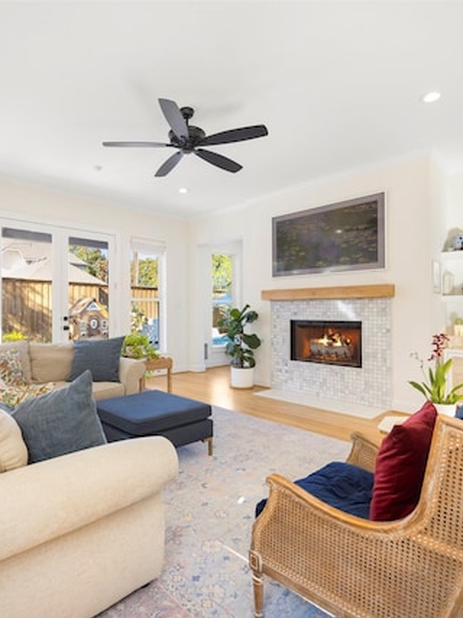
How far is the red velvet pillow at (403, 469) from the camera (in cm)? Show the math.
Edges: (424, 403), (400, 519)
Physical size ~ 33.3 cm
Size in the image = sqrt((424 - 400)**2 + (519 - 403)**2) = 118 px
Focal length ~ 380 px
Depth = focal length * physical size / size in the image = 380 * 33.3 / 118 = 107.2 cm
